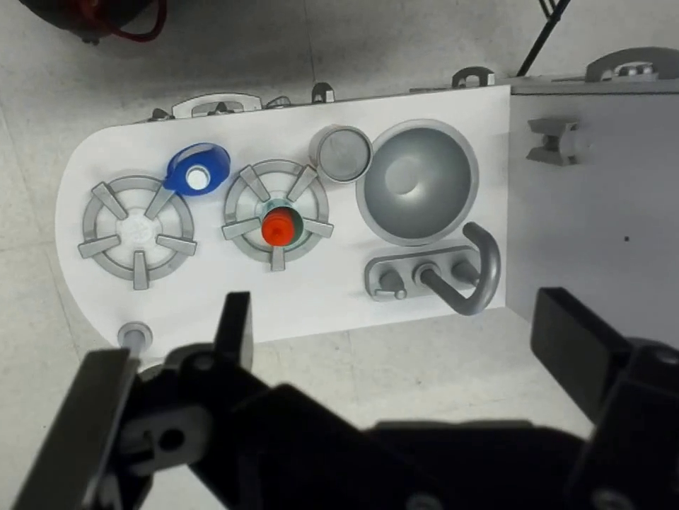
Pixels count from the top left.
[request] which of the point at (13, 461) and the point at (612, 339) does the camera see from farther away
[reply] The point at (13, 461), by depth.
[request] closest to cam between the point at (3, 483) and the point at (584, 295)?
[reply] The point at (584, 295) is in front.
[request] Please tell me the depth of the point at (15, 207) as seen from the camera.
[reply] Close to 39.0 inches.
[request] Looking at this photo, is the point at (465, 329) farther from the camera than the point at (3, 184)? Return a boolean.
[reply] true
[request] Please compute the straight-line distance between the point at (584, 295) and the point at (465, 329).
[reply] Looks like 27.1 inches.
